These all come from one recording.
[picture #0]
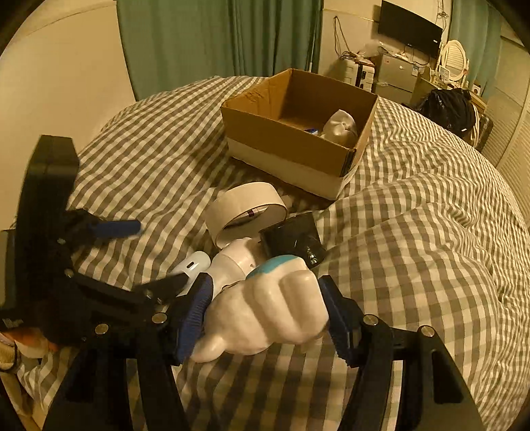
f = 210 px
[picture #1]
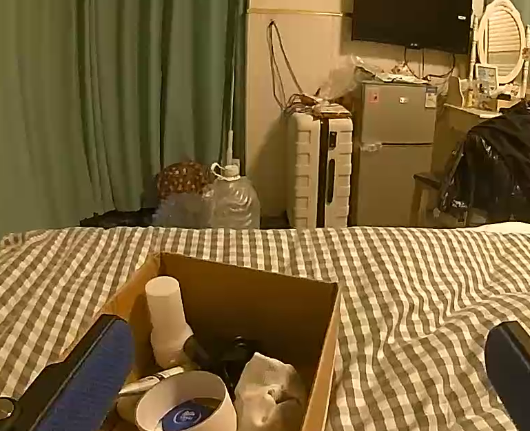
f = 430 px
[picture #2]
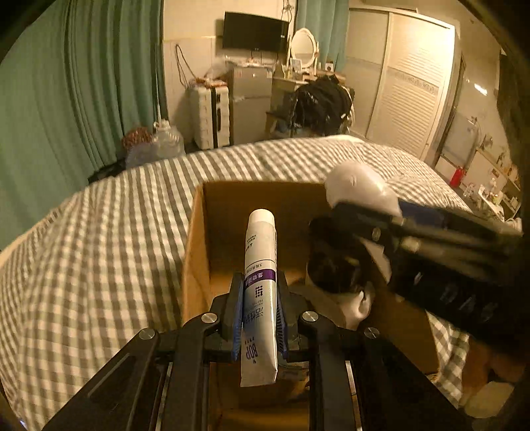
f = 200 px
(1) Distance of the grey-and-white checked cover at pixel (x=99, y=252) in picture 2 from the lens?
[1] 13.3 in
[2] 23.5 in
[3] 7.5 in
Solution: 3
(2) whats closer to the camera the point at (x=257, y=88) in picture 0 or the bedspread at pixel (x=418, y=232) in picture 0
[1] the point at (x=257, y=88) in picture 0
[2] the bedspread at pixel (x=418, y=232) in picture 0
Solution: 2
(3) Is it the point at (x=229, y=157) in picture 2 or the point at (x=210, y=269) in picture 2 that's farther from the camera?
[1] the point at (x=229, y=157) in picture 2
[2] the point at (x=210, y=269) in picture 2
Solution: 1
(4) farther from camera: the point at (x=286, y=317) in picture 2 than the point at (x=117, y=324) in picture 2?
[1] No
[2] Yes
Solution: 1
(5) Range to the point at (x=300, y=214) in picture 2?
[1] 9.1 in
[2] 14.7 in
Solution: 1
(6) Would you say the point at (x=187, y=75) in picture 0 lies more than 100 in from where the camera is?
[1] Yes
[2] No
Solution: 2
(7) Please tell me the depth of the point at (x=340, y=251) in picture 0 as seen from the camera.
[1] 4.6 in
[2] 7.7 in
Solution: 2
